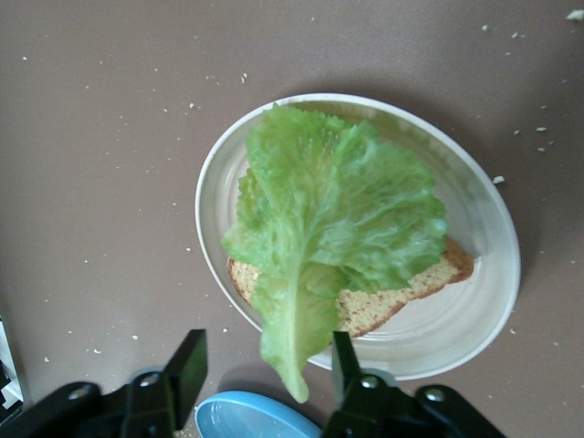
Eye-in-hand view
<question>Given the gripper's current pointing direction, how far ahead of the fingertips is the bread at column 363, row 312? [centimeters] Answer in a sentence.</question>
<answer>Depth-wise, along the approach, the bread at column 363, row 312 lies in front of the fingers by 6.6 cm.</answer>
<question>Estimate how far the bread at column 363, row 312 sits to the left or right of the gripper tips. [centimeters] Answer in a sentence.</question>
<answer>The side-to-side move that centers the gripper on the bread at column 363, row 312 is 5.7 cm right.</answer>
